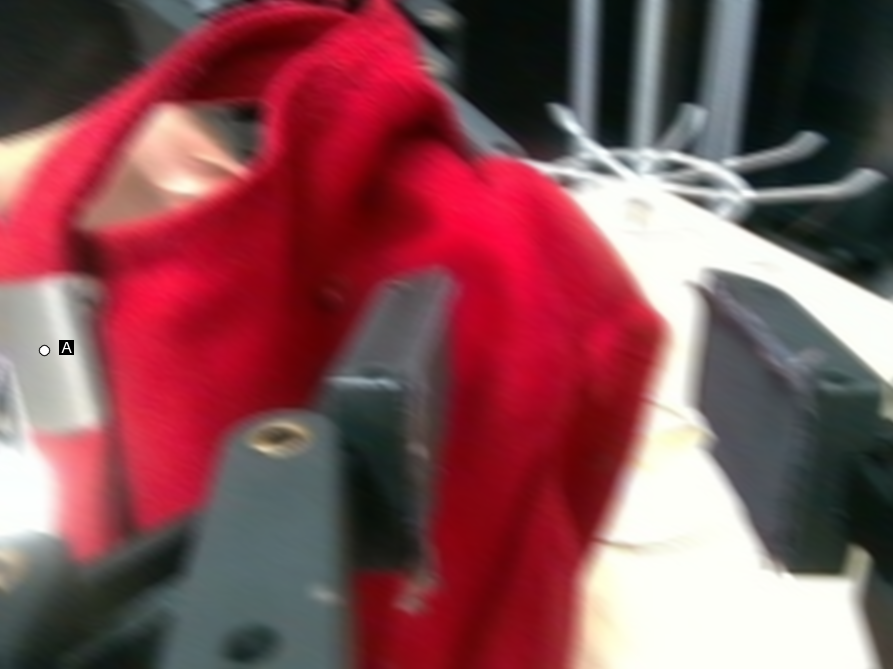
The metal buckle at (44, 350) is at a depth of 11.9 centimeters.
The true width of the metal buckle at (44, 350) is 1.7 centimeters.
